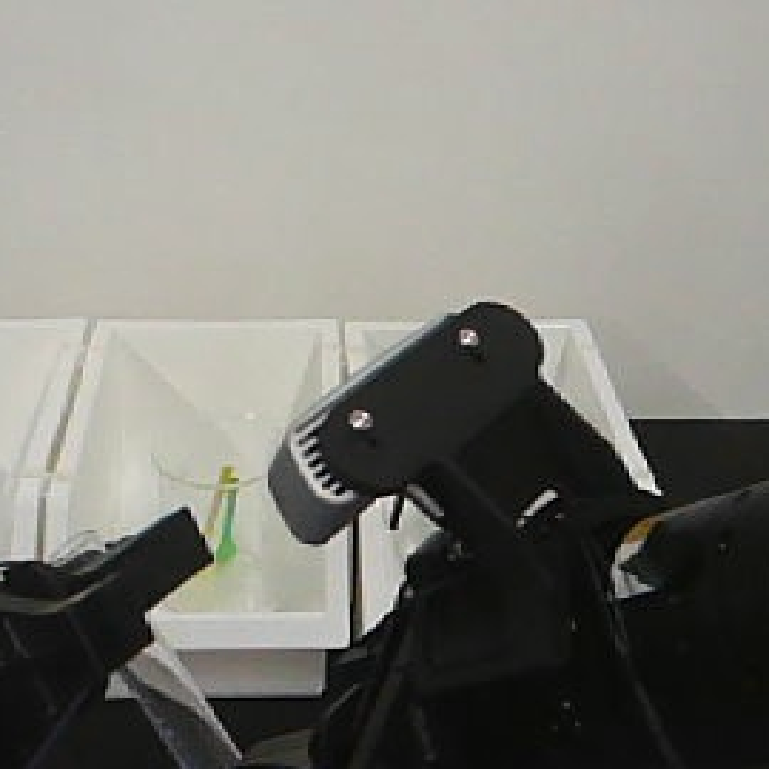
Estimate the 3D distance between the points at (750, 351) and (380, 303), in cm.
25.9
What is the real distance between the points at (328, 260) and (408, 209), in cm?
6.4
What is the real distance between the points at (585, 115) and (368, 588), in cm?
34.8
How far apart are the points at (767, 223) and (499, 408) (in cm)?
64.2
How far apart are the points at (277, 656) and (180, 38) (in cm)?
38.1
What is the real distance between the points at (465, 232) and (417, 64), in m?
0.120
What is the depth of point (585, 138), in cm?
90.0
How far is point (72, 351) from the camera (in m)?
0.864
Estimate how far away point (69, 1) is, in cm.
86.1
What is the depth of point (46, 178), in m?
0.906
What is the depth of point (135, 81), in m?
0.884
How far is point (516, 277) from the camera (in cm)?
94.2
